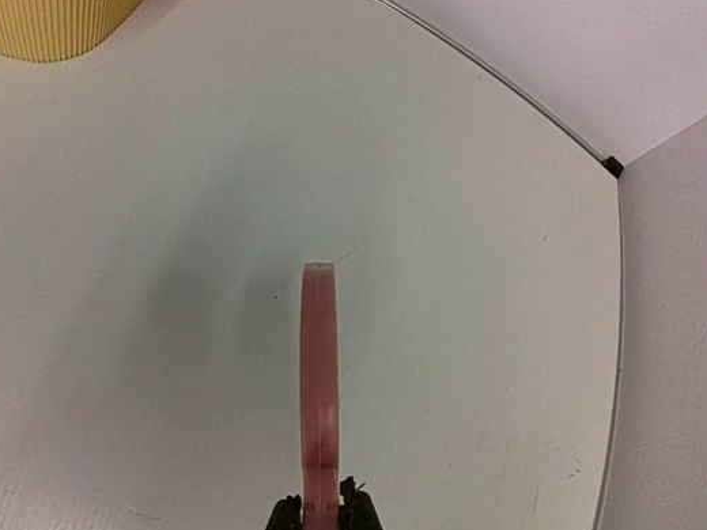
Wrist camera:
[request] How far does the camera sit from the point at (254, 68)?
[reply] 37.6cm
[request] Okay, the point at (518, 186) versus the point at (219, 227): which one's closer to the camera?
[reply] the point at (219, 227)
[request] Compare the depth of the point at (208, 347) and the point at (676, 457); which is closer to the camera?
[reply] the point at (208, 347)
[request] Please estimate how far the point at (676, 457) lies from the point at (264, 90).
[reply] 51.4cm
